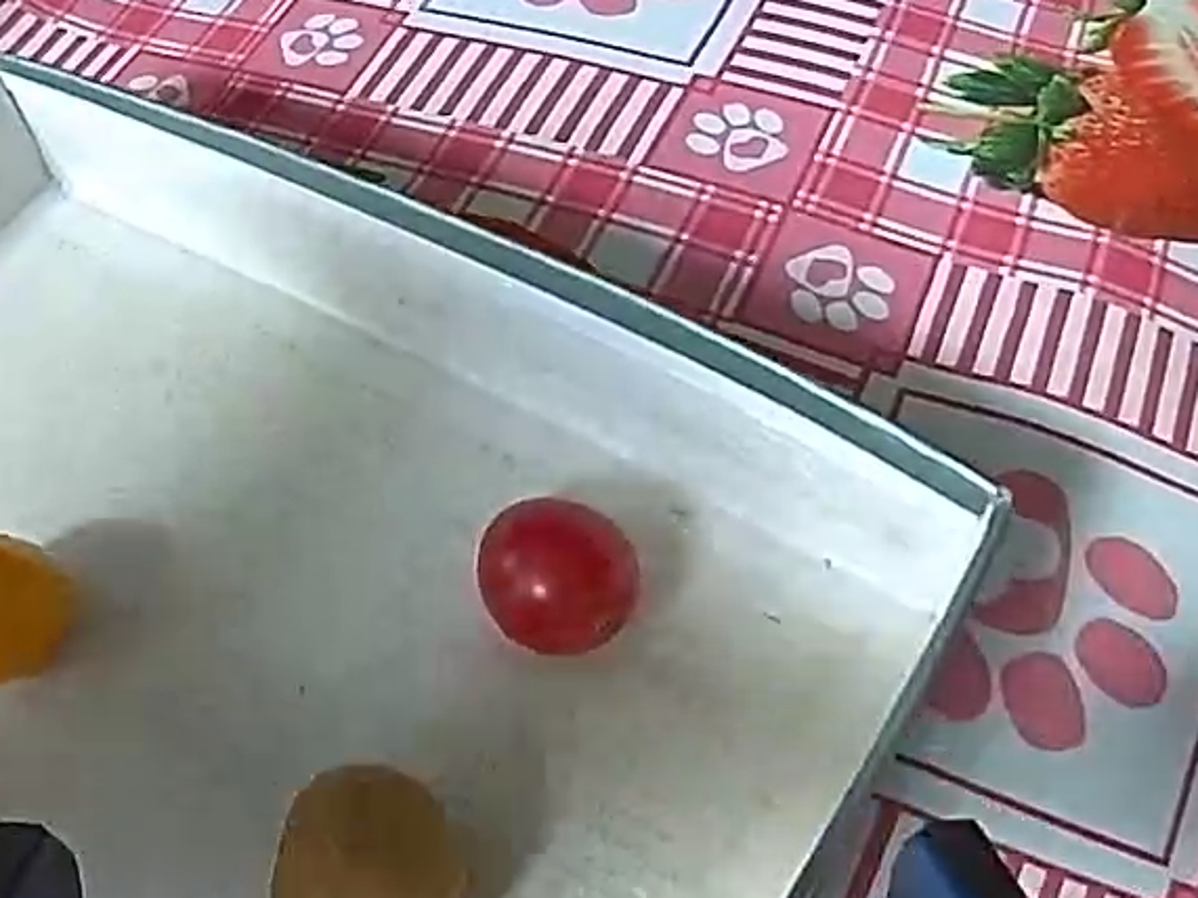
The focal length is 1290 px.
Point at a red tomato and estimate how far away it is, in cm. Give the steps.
Position in the image: (554, 571)
Opposite edges: (477, 575), (643, 575)
Apparent span = 643 - 477 = 166 px
Real span ~ 2.3 cm
Depth = focal length * real span / apparent span = 1290 * 2.3 / 166 = 17.9 cm
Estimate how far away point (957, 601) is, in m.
0.147
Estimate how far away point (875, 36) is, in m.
0.247
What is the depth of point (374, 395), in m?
0.215
